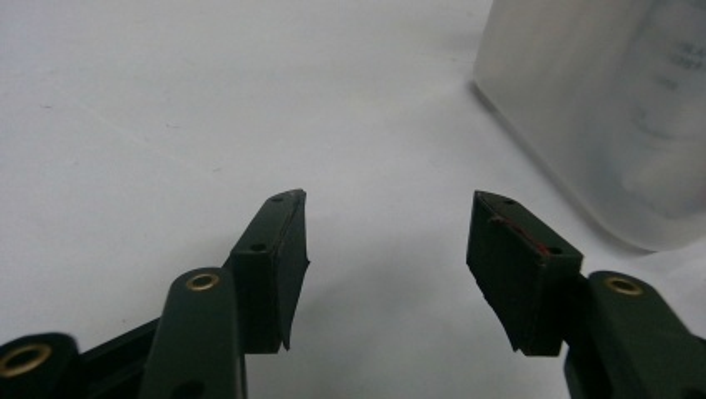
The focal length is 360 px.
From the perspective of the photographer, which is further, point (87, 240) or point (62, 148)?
point (62, 148)

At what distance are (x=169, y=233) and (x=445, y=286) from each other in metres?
0.097

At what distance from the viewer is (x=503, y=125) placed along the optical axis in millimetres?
186

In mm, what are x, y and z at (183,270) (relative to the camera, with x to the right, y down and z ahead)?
(-55, 23, 117)

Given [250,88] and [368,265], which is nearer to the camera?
[368,265]

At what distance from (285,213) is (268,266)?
0.019 meters

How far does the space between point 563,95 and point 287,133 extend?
0.116 m

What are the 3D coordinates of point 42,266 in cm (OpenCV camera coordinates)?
(-9.7, 2.1, 11.2)

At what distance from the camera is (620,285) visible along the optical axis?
0.217 feet

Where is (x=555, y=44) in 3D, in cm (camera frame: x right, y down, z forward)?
(8.0, -6.2, 14.2)

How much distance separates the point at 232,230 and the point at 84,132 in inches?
3.16

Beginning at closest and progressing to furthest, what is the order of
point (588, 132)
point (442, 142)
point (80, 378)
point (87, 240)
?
1. point (80, 378)
2. point (87, 240)
3. point (588, 132)
4. point (442, 142)

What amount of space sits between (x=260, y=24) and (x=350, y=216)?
0.147 meters

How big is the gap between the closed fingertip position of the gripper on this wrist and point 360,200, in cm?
3.2

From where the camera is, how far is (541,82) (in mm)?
153

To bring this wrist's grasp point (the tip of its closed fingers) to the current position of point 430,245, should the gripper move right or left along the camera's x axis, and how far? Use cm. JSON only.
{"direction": "right", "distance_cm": 1.9}

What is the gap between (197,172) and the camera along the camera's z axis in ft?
0.466

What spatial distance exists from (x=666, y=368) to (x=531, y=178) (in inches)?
4.94

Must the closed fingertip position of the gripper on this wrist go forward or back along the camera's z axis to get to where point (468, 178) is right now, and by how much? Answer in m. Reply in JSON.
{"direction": "forward", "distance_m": 0.045}

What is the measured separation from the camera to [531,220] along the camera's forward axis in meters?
0.082

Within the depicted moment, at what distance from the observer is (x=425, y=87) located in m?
0.198

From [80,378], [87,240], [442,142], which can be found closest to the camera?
[80,378]

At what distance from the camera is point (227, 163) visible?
0.481 feet

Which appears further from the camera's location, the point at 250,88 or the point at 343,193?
the point at 250,88

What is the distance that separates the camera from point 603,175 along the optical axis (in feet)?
0.453

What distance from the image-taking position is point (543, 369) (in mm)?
112

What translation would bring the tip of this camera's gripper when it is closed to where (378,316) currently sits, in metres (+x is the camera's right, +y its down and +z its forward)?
(-0.001, 0.030, 0.002)
